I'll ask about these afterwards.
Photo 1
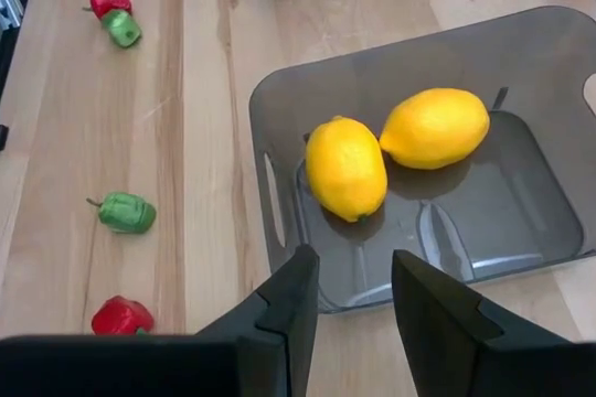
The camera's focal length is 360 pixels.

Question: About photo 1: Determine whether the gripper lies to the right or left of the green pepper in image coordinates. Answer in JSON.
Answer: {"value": "right"}

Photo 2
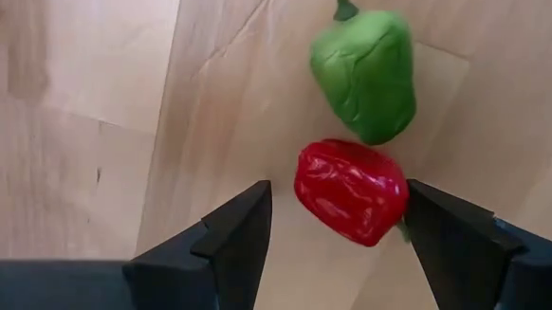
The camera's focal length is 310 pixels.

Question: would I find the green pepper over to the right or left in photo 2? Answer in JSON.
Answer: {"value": "right"}

